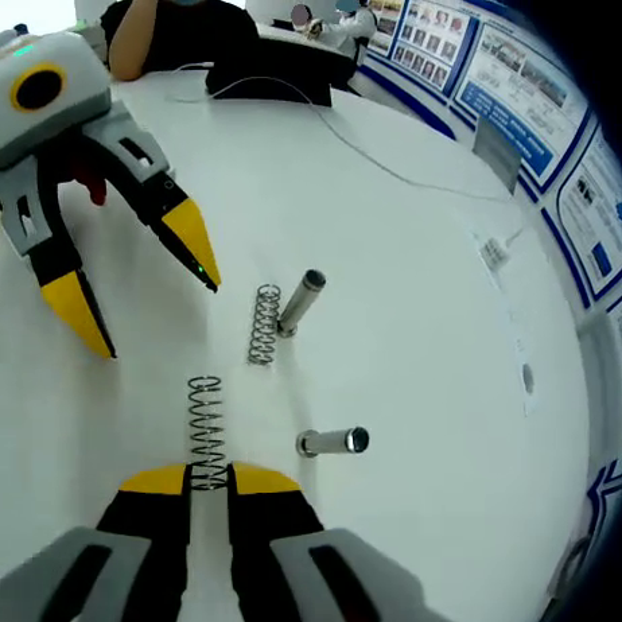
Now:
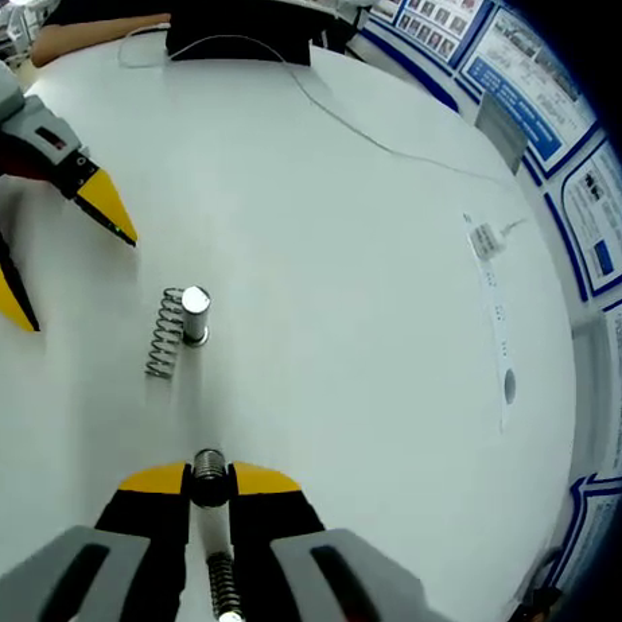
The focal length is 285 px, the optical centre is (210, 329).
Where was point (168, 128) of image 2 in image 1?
[225, 157]
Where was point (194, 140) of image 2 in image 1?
[250, 169]
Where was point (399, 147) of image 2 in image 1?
[411, 177]
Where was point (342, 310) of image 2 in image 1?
[390, 309]
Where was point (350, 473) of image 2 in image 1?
[414, 447]
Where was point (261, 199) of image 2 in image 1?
[315, 221]
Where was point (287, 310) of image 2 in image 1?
[350, 309]
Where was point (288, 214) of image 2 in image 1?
[338, 233]
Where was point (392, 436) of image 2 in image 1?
[441, 415]
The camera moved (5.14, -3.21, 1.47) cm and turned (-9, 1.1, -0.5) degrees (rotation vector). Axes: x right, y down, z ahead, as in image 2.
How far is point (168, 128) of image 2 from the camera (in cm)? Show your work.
Same point in image 1: (225, 157)
Lens distortion: too large to triangulate
Depth ≈ 21.4 cm
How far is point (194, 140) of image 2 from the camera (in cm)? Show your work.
Same point in image 1: (250, 169)
Lens distortion: too large to triangulate
Depth ≈ 21.1 cm
